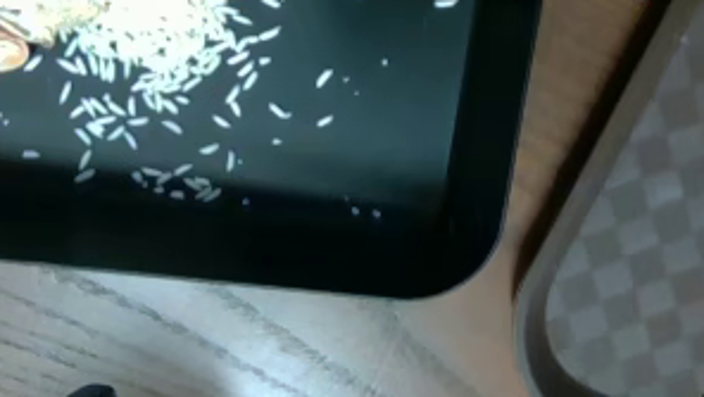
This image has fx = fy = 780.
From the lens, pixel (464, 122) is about 24.2 cm away.
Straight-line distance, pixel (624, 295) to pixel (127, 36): 18.4 cm.
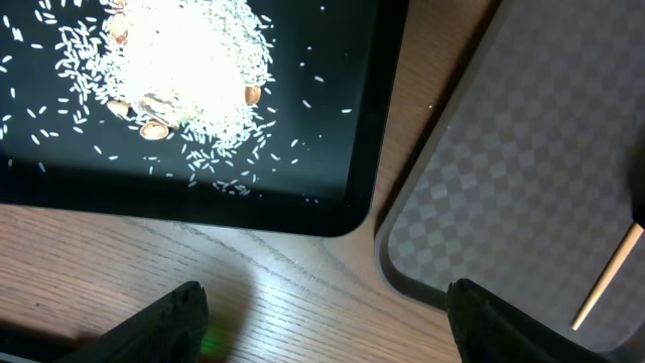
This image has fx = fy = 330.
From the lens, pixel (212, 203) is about 23.8 cm away.
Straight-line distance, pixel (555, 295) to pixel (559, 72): 19.5 cm.
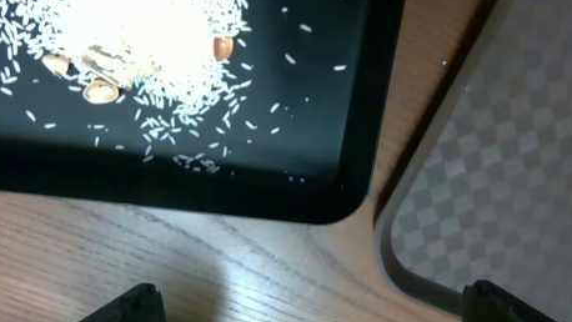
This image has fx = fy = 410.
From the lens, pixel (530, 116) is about 24.4 cm away.
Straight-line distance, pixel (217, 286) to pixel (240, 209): 7.7 cm.
